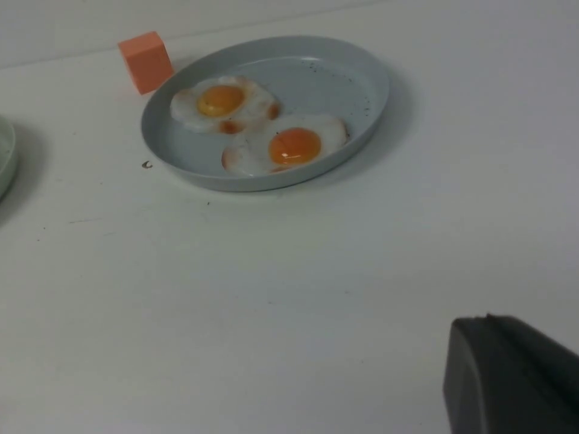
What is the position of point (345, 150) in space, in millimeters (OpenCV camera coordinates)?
(37, -43, 362)

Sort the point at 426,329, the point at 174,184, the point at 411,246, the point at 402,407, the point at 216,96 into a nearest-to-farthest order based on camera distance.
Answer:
the point at 402,407, the point at 426,329, the point at 411,246, the point at 174,184, the point at 216,96

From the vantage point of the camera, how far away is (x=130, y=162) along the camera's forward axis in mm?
414

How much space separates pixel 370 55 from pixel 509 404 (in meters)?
0.383

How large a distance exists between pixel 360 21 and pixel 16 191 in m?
0.335

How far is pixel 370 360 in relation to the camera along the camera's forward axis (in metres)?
0.266

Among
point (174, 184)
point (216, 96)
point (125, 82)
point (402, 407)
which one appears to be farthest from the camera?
point (125, 82)

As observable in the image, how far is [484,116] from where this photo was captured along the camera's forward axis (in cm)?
38.8

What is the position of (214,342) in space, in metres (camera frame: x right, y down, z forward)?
(-0.040, 0.066, 0.286)

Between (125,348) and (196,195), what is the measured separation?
4.79 inches

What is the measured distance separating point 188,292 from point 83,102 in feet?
0.867

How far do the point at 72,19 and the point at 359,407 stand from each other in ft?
1.562

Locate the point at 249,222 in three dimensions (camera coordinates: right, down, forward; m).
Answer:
(-0.026, 0.003, 0.348)

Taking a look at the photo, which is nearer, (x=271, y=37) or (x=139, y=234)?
(x=139, y=234)

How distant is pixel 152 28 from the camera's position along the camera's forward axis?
1.810ft

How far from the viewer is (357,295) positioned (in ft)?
0.966

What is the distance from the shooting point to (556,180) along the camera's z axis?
13.13 inches

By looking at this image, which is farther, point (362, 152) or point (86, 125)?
point (86, 125)

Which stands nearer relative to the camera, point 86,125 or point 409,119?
point 409,119

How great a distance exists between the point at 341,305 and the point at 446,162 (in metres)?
0.130

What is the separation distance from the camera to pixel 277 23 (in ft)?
1.786

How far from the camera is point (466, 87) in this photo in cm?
41.7

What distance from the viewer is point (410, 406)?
0.810ft
